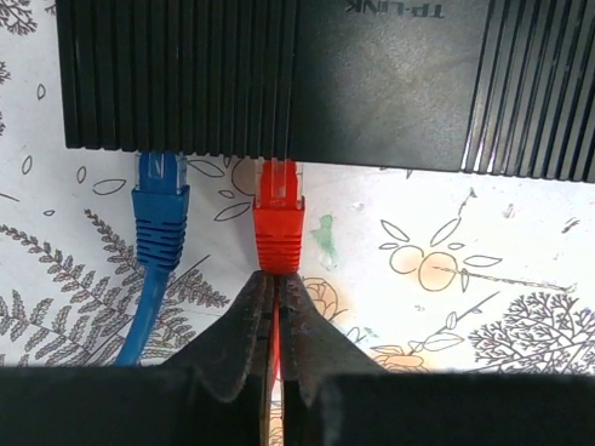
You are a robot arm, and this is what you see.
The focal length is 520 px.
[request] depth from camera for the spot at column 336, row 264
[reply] 15.4 centimeters
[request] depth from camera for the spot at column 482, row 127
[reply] 11.2 centimeters
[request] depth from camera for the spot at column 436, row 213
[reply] 14.8 centimeters
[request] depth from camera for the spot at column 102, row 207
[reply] 14.8 centimeters
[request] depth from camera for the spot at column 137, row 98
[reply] 11.2 centimeters
